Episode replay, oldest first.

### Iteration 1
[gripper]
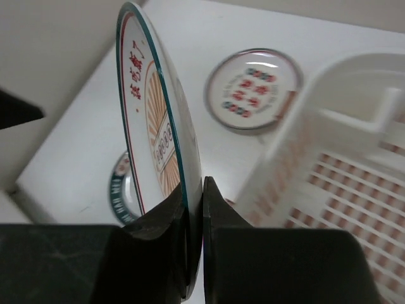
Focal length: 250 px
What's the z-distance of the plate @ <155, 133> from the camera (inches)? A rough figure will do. Around 8 inches.
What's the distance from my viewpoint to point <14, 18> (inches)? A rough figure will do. 22 inches or so.
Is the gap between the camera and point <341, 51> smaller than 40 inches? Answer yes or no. yes
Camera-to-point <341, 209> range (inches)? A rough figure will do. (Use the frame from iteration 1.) 15 inches from the camera.
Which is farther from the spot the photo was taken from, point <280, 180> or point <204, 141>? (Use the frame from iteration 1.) Point <204, 141>, I'd say.

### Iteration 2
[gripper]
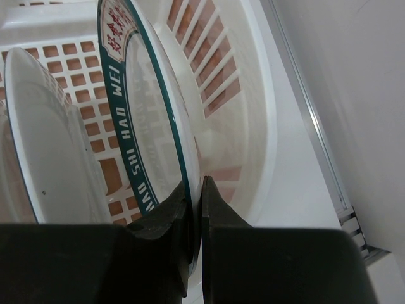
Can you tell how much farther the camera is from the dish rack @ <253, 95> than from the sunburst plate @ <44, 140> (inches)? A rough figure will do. Something like 4 inches.
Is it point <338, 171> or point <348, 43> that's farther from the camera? The more distant is point <338, 171>.

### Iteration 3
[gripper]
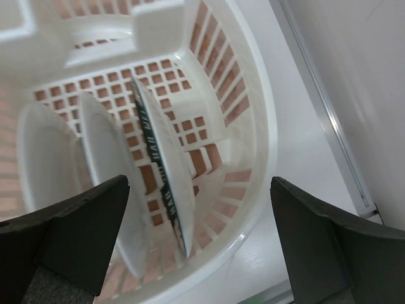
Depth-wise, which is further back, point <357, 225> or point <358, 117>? Looks like point <358, 117>.
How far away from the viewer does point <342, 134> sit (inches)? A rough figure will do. Roughly 18 inches from the viewpoint.
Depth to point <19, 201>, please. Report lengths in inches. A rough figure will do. That's 12 inches.
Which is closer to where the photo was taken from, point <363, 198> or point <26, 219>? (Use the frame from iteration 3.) Should be point <26, 219>.
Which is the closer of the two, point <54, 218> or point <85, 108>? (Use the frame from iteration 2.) That's point <54, 218>.
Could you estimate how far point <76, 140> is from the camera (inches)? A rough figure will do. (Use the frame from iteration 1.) The camera is 26 inches from point <76, 140>.
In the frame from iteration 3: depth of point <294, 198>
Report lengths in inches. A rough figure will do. 4 inches from the camera.
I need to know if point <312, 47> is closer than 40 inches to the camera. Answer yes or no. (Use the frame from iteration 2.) yes
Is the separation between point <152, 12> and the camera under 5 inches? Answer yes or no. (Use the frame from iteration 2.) no
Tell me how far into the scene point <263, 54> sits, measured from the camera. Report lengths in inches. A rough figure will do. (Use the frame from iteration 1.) I'd say 21 inches.
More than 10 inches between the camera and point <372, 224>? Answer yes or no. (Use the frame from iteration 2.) yes
